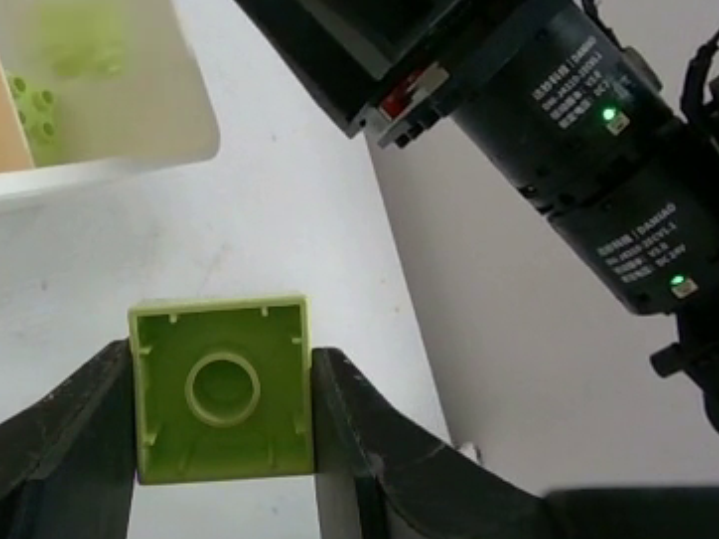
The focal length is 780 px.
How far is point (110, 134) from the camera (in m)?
0.359
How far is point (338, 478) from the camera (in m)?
0.100
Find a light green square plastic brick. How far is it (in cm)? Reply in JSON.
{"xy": [221, 364], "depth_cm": 13.8}
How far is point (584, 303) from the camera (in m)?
0.700
